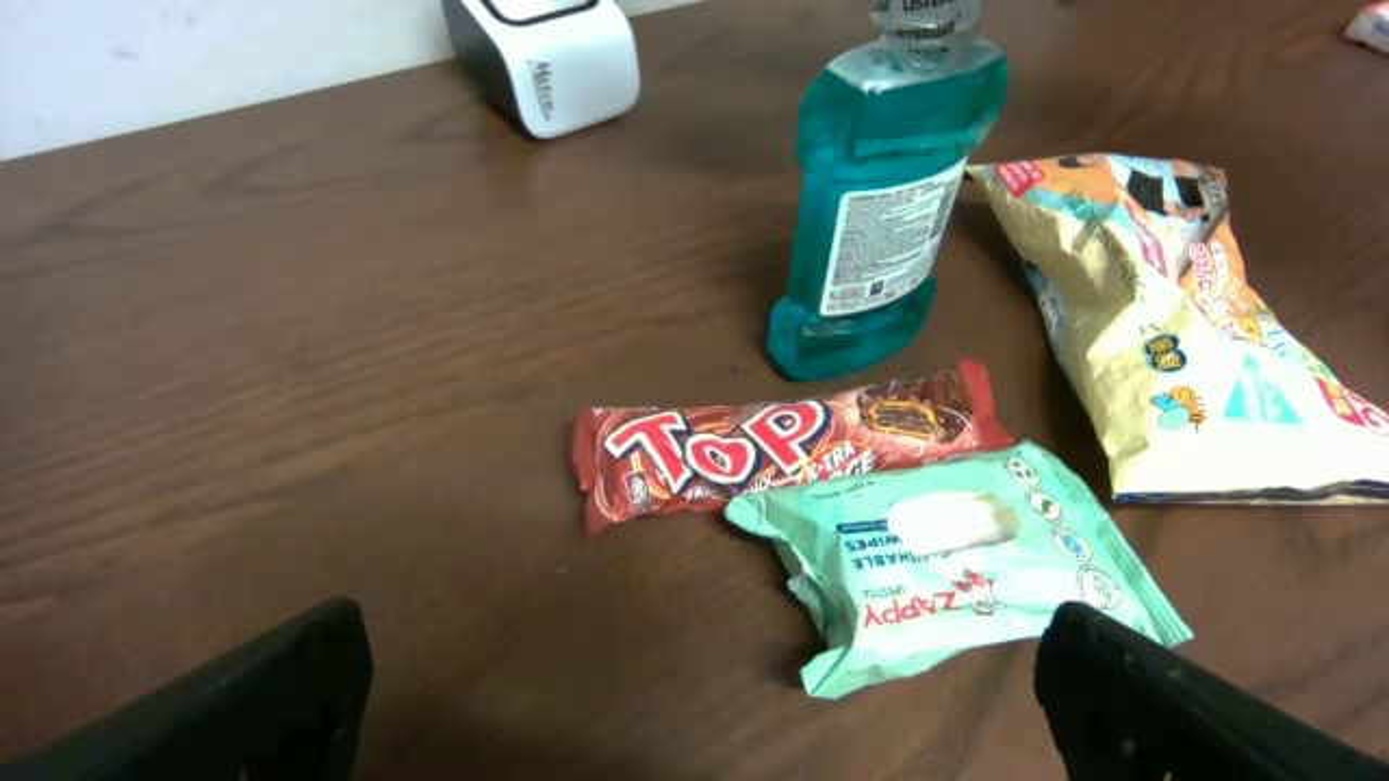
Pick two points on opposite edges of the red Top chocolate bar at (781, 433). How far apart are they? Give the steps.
Actual size ≈ 16.9 cm
Edges: (578, 473), (991, 393)
Size in the image = √((991 - 578)² + (473 - 393)²) = 421 px
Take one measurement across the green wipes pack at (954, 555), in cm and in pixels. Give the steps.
Actual size ≈ 6.2 cm
Edges: (941, 465), (969, 647)
Size in the image = √((969 - 941)² + (647 - 465)²) = 184 px
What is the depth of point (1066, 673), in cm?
8.8
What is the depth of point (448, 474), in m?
0.275
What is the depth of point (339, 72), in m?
0.493
